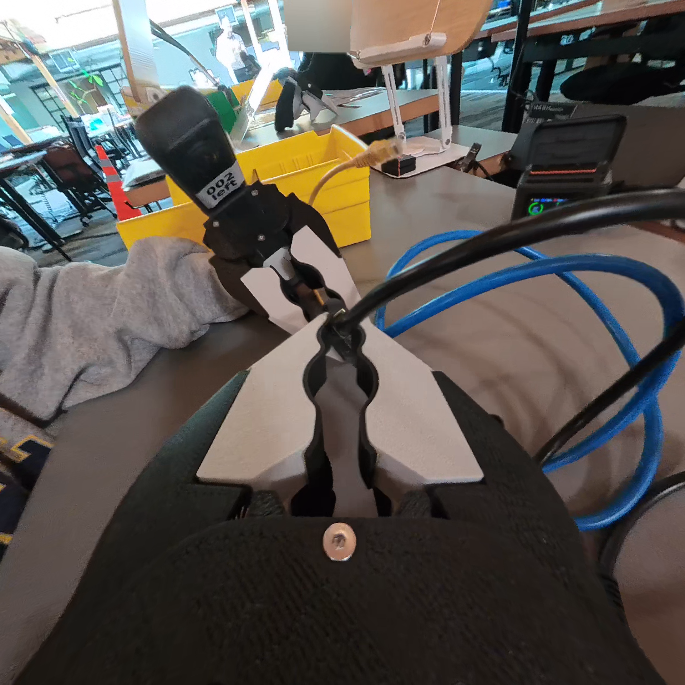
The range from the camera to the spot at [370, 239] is 385 millimetres.
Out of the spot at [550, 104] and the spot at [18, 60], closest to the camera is the spot at [550, 104].
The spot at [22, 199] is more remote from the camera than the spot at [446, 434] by 2773 millimetres.
